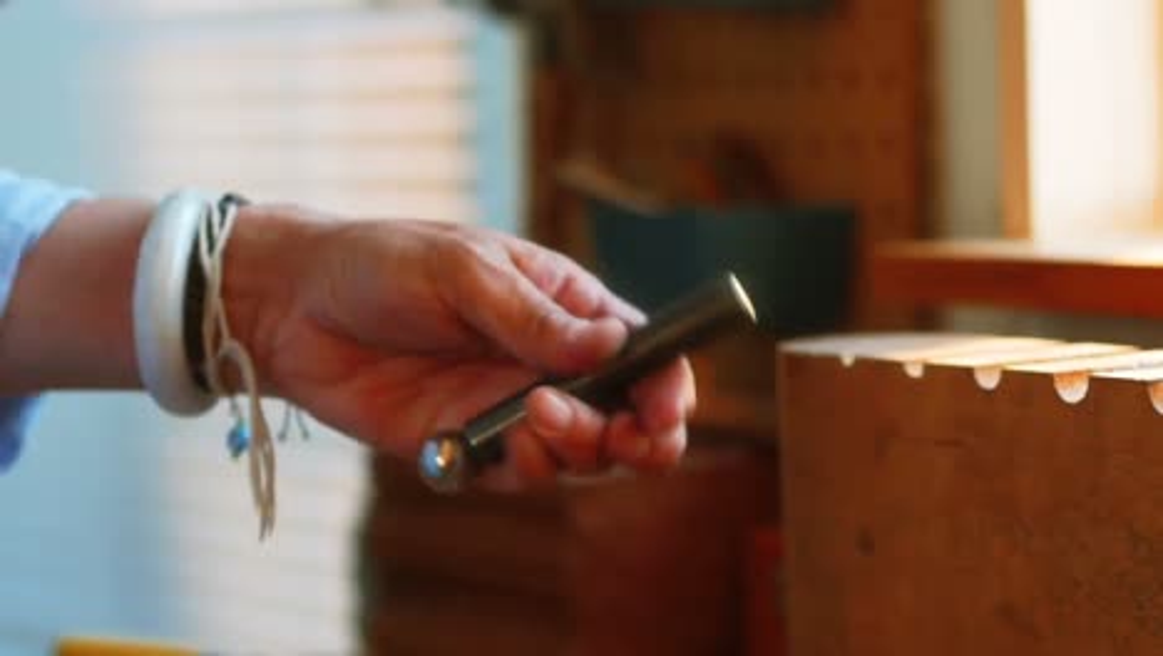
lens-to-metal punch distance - 0.831 m.
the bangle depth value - 0.948 m.
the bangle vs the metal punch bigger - The metal punch.
